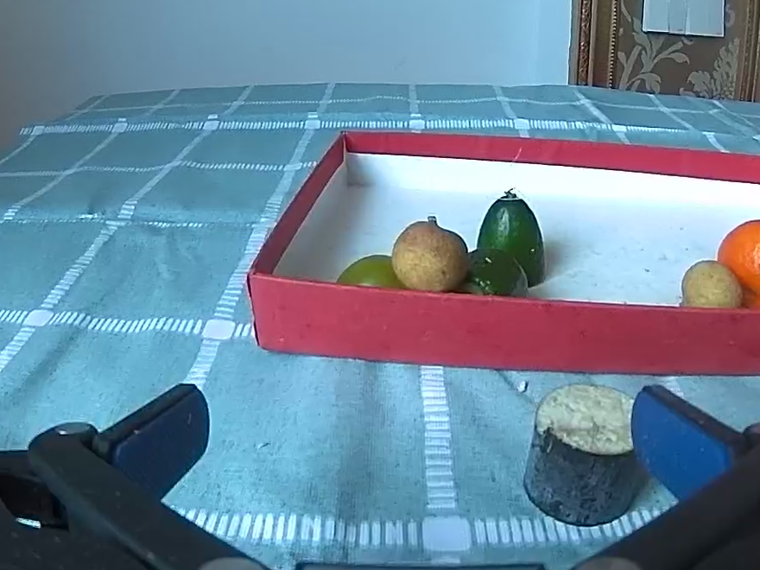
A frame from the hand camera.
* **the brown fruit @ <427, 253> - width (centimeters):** 2.6
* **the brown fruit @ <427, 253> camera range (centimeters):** 21.9
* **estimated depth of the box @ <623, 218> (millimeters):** 359
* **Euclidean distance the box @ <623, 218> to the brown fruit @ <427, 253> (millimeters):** 181
